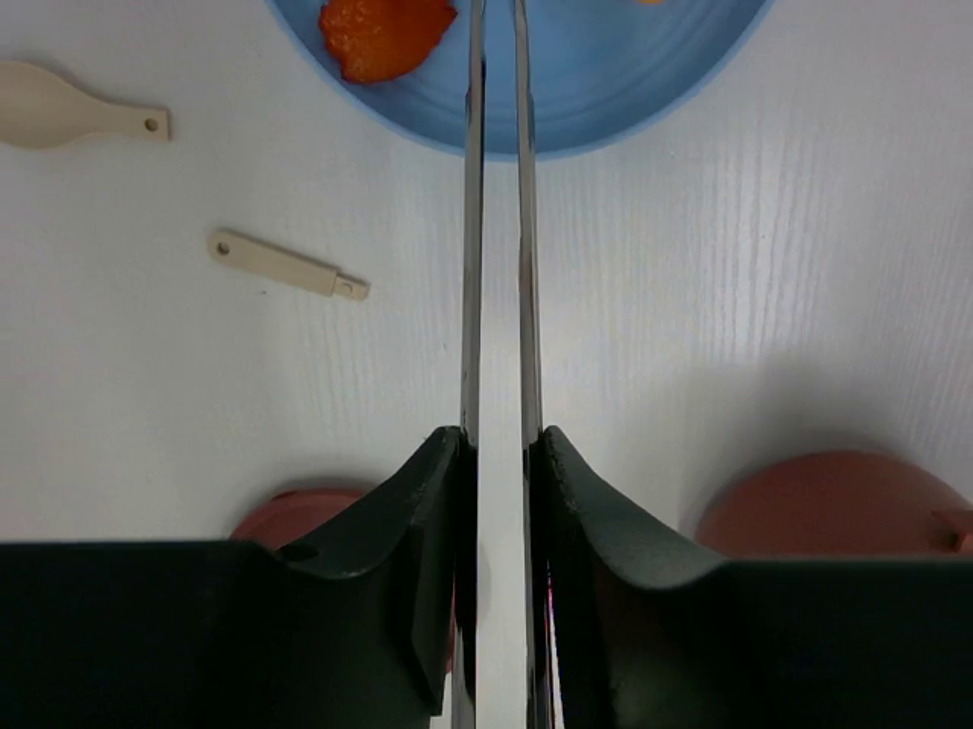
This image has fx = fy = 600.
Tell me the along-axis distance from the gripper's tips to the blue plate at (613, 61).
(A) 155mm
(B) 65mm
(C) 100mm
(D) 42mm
A
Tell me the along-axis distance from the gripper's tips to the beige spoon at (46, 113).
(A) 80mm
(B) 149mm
B
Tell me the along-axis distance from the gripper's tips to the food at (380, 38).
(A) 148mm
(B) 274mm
A
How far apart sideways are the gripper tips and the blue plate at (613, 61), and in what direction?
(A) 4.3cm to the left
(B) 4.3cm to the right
B
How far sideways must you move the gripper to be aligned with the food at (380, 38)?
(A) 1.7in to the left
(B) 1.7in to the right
A
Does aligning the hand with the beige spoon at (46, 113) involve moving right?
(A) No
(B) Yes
A
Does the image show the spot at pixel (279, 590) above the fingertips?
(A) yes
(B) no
B
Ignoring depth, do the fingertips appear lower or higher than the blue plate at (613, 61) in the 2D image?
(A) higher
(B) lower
B
